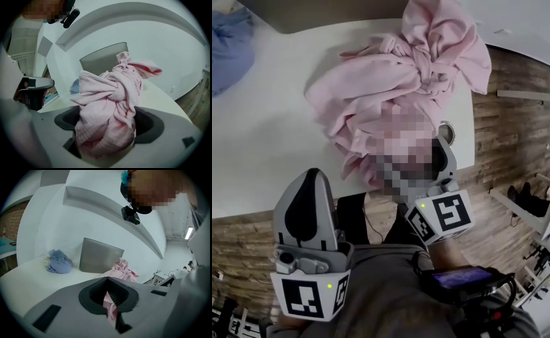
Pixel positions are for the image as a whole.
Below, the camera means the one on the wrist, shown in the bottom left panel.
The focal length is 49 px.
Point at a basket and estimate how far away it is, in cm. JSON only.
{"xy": [99, 258], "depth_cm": 35.4}
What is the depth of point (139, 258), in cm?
96.4
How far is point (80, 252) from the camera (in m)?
0.491
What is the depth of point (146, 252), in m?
1.047
